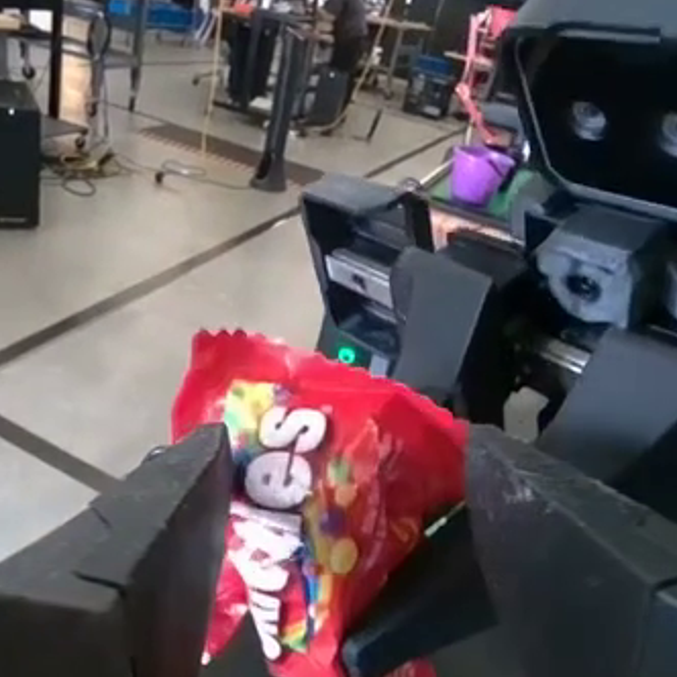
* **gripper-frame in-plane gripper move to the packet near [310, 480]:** left 0.3in and down 0.1in
